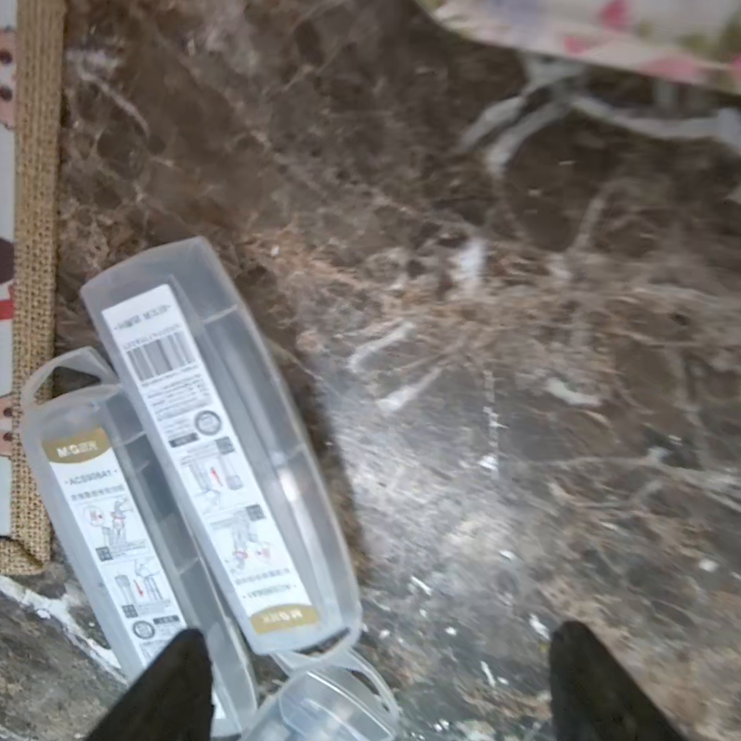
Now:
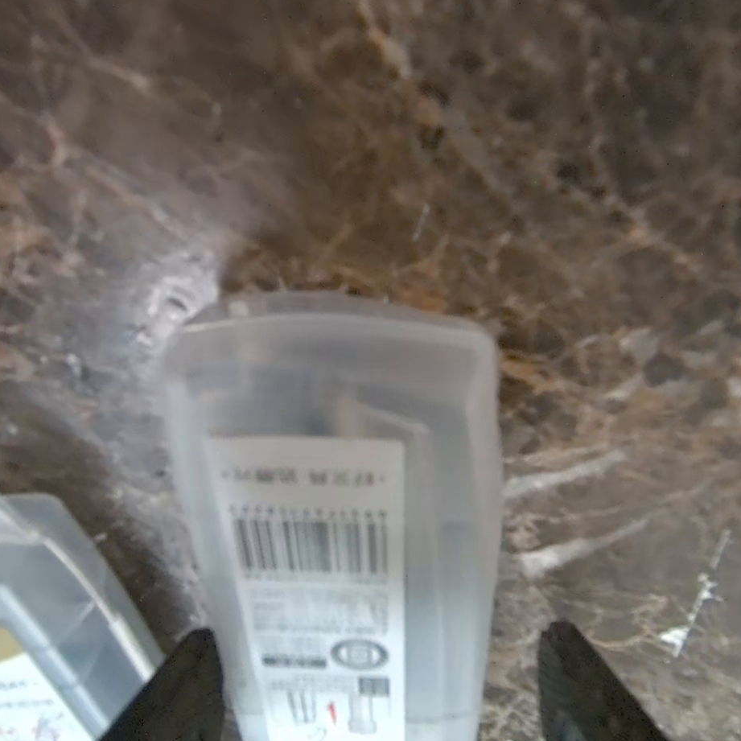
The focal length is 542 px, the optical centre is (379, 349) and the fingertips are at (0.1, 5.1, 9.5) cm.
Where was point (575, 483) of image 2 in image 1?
[392, 345]
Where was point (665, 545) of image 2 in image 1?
[456, 385]
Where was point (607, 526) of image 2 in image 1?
[419, 374]
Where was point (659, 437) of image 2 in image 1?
[426, 310]
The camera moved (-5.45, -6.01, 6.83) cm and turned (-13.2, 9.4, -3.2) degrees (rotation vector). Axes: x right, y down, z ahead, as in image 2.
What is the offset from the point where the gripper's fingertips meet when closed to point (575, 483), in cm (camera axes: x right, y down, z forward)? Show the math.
Same point in image 1: (392, 345)
Lens distortion: small
Without the rotation = (392, 345) rotated by (13.2, -9.4, 3.2) degrees = (305, 215)
Parallax in x = 305 − 575 = -270 px
Pixels from centre = 305 − 379 = -74 px
Depth = (focal length × move right − pixels from centre × move ahead) / parallax = (542 × (-5.45) − (-74) × 6.83) / (-270) = (-2953.9 − (-505.42)) / (-270) = -2448.48 / (-270) = 9.1 cm
Right of the camera = (x − centre x) × depth / focal length = (575 − 379) × 9.1 / 542 = 3.3 cm
Down from the camera = (y − centre y) × depth / focal length = (483 − 349) × 9.1 / 542 = 2.2 cm
Offset = (right, down, depth) − fingertips = (3.3, 2.2, 9.1) − (0.1, 5.1, 9.5) = (3.2, -2.9, -0.4) cm
Between the fingers? no
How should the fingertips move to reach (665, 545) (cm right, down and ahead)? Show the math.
Same point in image 1: (456, 385)
Lens distortion: small
Without the rotation = (456, 385) rotated by (13.2, -9.4, 3.2) degrees = (368, 261)
Parallax in x = 368 − 665 = -297 px
Pixels from centre = 368 − 379 = -11 px
Depth = (focal length × move right − pixels from centre × move ahead) / parallax = (542 × (-5.45) − (-11) × 6.83) / (-297) = (-2953.9 − (-75.13)) / (-297) = -2878.77 / (-297) = 9.7 cm
Right of the camera ≈ 5.1 cm
Down from the camera ≈ 3.3 cm
Offset = (right, down, depth) − fingertips = (5.1, 3.3, 9.7) − (0.1, 5.1, 9.5) = (5.0, -1.8, 0.2) cm
Between the fingers? no
